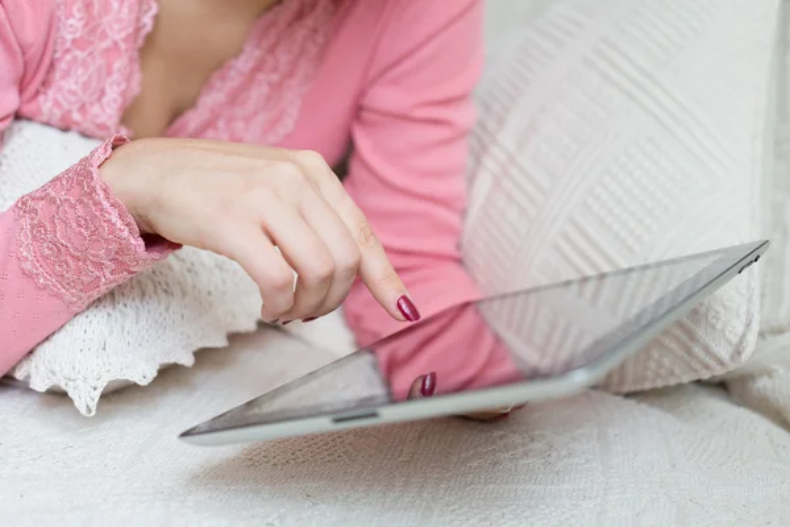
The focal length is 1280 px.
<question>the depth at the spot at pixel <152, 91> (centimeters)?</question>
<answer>Around 79.7 cm.</answer>
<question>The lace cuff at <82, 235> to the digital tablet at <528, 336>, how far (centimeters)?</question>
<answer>Around 23.3 cm.</answer>
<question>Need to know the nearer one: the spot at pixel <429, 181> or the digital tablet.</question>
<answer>The digital tablet.</answer>
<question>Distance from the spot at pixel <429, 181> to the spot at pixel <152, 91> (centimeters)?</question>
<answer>Around 19.8 cm.</answer>
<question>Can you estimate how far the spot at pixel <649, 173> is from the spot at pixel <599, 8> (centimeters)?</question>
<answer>Around 14.4 cm.</answer>
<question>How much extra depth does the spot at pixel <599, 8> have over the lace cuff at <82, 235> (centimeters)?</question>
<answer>Around 22.1 cm.</answer>
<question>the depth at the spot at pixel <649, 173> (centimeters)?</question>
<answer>Around 79.2 cm.</answer>
